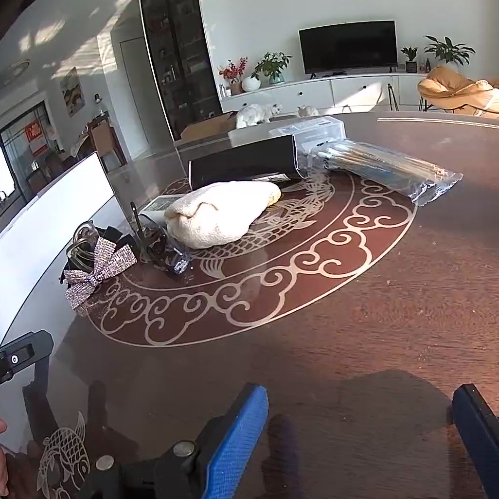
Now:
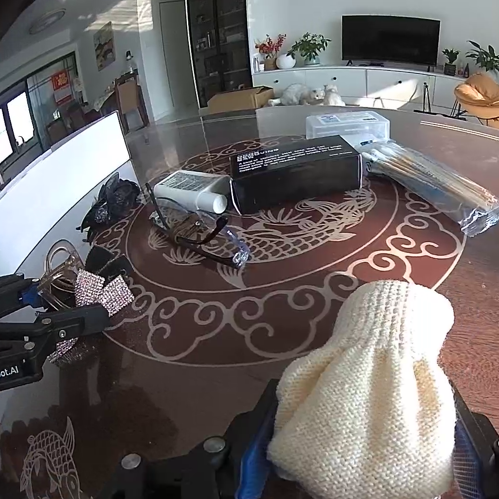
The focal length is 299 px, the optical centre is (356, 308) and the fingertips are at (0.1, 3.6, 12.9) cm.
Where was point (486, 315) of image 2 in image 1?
[436, 266]
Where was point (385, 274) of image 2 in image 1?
[343, 247]
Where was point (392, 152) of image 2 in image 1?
[345, 148]
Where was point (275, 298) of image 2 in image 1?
[250, 281]
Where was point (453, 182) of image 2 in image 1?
[402, 163]
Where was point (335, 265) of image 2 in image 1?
[299, 247]
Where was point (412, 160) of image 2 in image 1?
[363, 151]
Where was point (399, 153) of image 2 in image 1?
[351, 148]
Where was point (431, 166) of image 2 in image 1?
[382, 154]
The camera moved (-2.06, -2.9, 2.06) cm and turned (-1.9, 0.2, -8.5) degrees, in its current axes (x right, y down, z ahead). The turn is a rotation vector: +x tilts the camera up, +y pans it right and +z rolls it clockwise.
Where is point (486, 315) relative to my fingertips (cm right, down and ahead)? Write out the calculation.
Match in image 1: (436, 266)
Lens distortion: small
Without the rotation = (436, 266) rotated by (1.9, -0.2, 8.5) degrees = (441, 268)
Disparity in y = 268 - 315 = -47 px
Pixels from centre = 268 - 308 = -40 px
Depth = (focal length × move down - pixels from centre × move ahead) / disparity = (299 × (-2.9) - (-40) × 2.06) / (-47) = (-867.1 - (-82.4)) / (-47) = -784.7 / (-47) = 16.7 cm
Right of the camera ≈ 7.7 cm
Down from the camera ≈ 0.4 cm
Offset = (right, down, depth) - fingertips = (7.7, 0.4, 16.7) - (0.1, 3.6, 12.9) = (7.6, -3.2, 3.8) cm
If I closed now, would that point be between the fingertips? no
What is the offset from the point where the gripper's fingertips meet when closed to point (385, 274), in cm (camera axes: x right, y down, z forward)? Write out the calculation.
Match in image 1: (343, 247)
Lens distortion: small
Without the rotation = (343, 247) rotated by (1.9, -0.2, 8.5) degrees = (352, 235)
Disparity in y = 235 - 274 = -39 px
Pixels from centre = 235 - 308 = -73 px
Depth = (focal length × move down - pixels from centre × move ahead) / disparity = (299 × (-2.9) - (-73) × 2.06) / (-39) = (-867.1 - (-150.38)) / (-39) = -716.72 / (-39) = 18.4 cm
Right of the camera = (x - centre x) × depth / focal length = (385 - 356) × 18.4 / 299 = 1.8 cm
Down from the camera = (y - centre y) × depth / focal length = (274 - 308) × 18.4 / 299 = -2.1 cm
Offset = (right, down, depth) - fingertips = (1.8, -2.1, 18.4) - (0.1, 3.6, 12.9) = (1.7, -5.7, 5.5) cm
If I closed now, would that point be between the fingertips? no
